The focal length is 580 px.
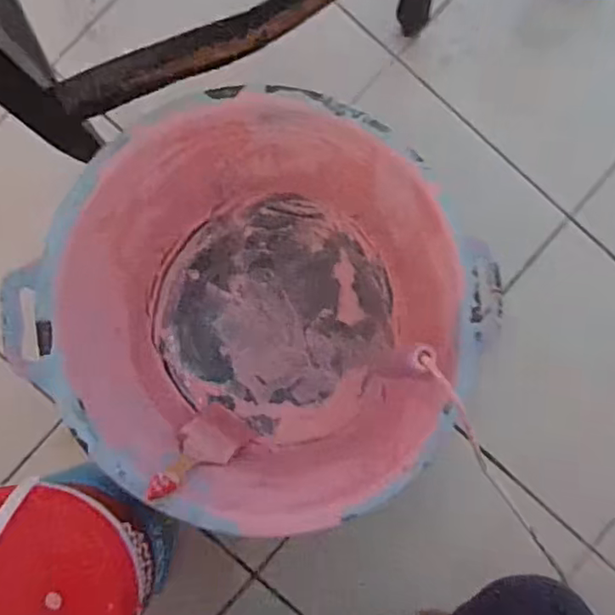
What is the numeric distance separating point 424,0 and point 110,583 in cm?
68.1

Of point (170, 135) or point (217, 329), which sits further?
point (217, 329)

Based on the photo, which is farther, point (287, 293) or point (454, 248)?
point (287, 293)

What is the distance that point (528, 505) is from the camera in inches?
27.15

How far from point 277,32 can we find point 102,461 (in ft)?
1.398

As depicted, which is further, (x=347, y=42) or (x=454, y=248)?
(x=347, y=42)

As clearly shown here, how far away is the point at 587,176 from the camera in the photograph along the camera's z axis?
2.481ft

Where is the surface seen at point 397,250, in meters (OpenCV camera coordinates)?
(0.107, -0.066, 0.680)

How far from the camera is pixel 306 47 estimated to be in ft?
2.403

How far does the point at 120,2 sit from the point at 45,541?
2.075 feet

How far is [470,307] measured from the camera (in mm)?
549

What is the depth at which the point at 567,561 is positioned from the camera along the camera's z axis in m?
0.684

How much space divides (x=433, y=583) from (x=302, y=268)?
0.414 meters

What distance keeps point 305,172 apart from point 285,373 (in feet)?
0.792

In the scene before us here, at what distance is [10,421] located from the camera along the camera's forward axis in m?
0.828

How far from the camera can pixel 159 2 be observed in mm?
787

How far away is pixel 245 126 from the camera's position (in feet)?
2.011

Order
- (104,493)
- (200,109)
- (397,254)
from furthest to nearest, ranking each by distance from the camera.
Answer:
(397,254), (200,109), (104,493)

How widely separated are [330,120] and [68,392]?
0.361m

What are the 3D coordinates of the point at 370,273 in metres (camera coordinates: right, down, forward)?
(0.080, -0.041, 0.718)

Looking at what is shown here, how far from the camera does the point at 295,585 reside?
705 millimetres

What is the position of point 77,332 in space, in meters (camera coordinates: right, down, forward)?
(-0.226, 0.027, 0.599)

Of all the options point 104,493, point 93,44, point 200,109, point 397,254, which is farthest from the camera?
point 93,44
